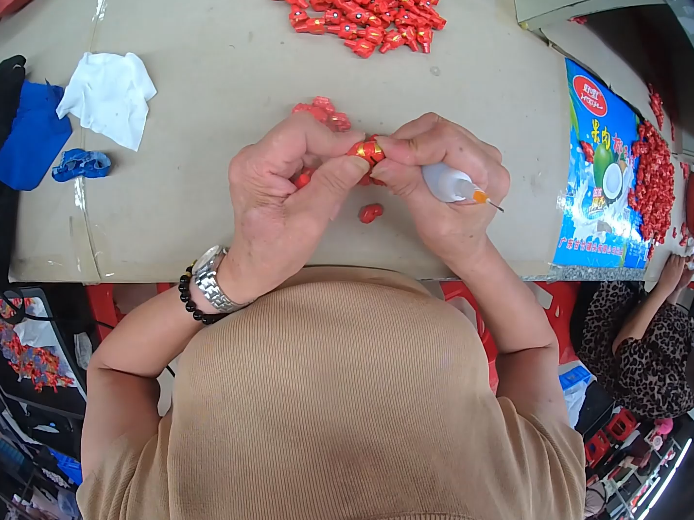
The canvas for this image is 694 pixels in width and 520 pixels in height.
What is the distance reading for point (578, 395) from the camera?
1.48m

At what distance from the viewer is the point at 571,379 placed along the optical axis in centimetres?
153.6

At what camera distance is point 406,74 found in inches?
9.24

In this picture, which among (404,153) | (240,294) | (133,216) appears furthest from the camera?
(133,216)

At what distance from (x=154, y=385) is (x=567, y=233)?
0.53 meters

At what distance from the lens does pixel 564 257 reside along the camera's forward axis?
34.4 cm

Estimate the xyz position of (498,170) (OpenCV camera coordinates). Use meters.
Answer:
(0.088, -0.052, 0.151)

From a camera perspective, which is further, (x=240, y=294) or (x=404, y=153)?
(x=240, y=294)

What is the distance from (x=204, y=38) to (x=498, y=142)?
0.30m

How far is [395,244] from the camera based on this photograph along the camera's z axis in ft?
0.96

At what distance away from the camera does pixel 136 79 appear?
16.9 cm

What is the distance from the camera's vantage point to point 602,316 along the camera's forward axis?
64.1cm

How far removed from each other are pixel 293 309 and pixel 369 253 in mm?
104

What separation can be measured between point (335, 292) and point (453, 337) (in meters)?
0.10

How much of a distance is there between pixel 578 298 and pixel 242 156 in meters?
1.02

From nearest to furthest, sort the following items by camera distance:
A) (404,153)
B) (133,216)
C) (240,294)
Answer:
(404,153)
(240,294)
(133,216)

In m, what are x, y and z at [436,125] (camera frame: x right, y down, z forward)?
(0.050, -0.074, 0.148)

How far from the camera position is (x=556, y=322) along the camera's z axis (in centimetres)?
86.9

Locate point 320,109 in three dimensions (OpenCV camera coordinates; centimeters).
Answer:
(-1.9, -12.4, 22.3)

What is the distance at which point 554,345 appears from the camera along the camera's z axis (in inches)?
11.61

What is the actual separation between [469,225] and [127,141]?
0.28m

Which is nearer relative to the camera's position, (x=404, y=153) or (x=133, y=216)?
(x=404, y=153)
